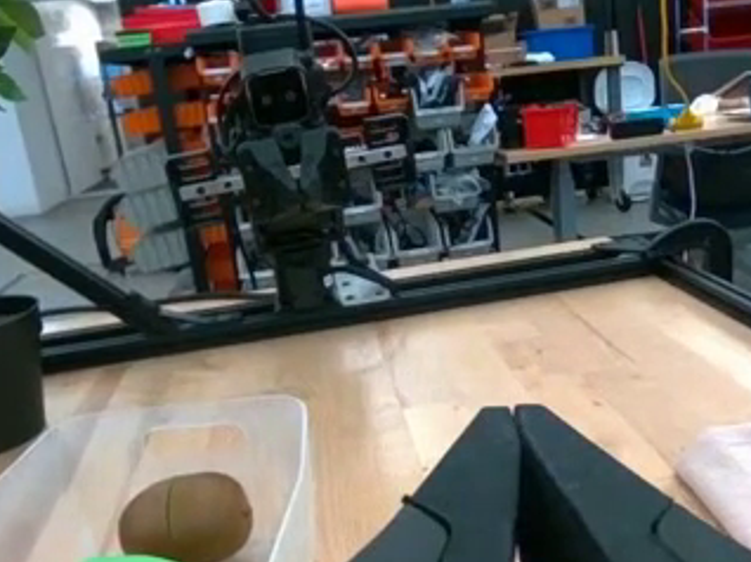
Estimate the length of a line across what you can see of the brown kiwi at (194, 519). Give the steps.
Physical span ≈ 6.2 cm
Edge pixels: (121, 519), (251, 519)
Span in pixels = 251 − 121 = 130 px
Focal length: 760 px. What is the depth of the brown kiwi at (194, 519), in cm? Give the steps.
Depth = focal length × physical span / span in pixels = 760 × 6.2 / 130 = 36.2 cm
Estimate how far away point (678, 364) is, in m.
0.578
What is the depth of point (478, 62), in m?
2.196
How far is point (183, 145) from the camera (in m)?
2.442
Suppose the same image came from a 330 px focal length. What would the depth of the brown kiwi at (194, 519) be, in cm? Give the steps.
Depth = focal length × physical span / span in pixels = 330 × 6.2 / 130 = 15.7 cm
